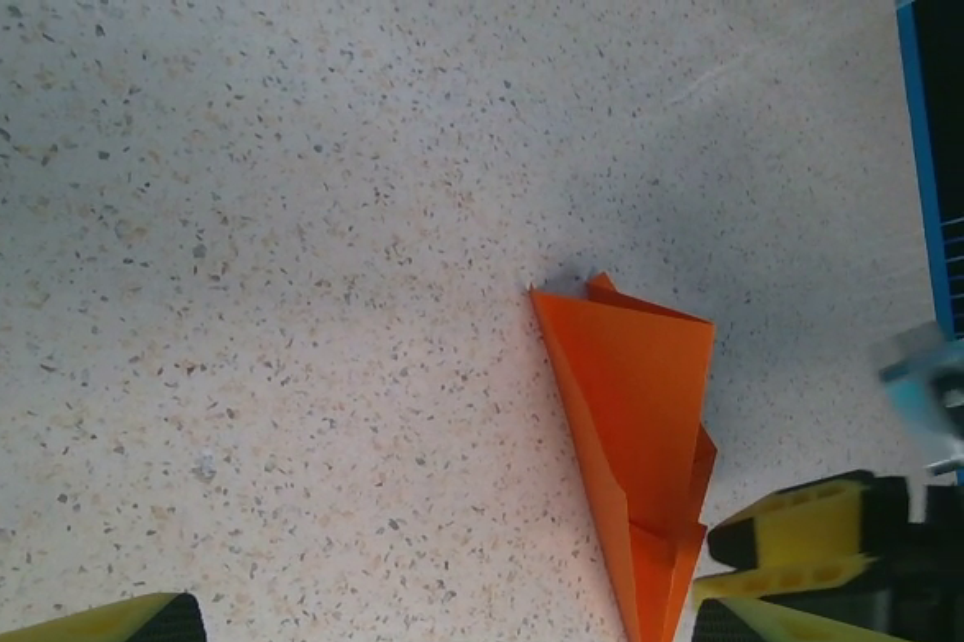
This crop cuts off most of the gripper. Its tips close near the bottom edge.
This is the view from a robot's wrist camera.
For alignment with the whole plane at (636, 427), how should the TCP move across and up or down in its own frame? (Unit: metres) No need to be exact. right by 0.08 m and down by 0.06 m
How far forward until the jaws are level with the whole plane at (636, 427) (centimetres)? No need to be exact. 17 cm
